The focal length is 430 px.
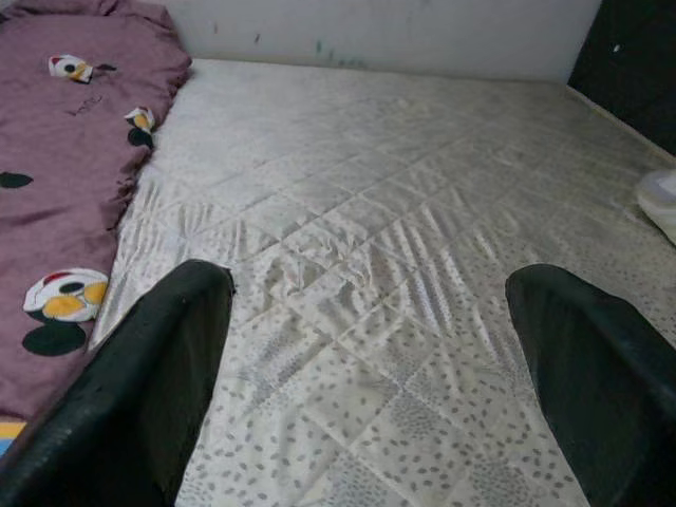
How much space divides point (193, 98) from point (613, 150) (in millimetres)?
1032

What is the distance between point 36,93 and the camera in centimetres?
88.3

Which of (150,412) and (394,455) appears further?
(394,455)

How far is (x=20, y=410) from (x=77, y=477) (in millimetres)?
453

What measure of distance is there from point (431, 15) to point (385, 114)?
435mm

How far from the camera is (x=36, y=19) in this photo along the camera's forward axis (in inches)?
41.14

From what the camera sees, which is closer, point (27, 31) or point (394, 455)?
point (394, 455)

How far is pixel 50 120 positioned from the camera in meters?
0.810

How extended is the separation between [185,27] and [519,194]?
101.9 cm

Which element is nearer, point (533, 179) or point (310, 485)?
point (310, 485)

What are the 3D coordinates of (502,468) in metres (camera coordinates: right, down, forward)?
(0.159, 0.213, 0.422)

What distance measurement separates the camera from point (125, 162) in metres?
0.735

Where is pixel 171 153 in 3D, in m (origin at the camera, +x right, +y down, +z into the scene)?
(-0.324, -0.186, 0.821)

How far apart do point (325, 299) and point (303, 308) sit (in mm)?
35

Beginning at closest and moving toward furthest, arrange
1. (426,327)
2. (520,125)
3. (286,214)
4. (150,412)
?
(150,412)
(426,327)
(286,214)
(520,125)

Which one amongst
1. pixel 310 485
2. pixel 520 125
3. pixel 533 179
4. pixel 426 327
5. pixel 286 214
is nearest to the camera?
pixel 310 485

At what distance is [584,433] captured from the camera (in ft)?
0.249

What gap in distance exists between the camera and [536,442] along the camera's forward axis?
446mm

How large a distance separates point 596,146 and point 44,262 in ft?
3.868

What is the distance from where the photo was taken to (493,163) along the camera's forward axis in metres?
0.940

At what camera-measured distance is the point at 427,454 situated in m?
0.424

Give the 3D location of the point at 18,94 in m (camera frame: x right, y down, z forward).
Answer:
(-0.655, -0.319, 0.871)

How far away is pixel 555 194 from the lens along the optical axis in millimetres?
863
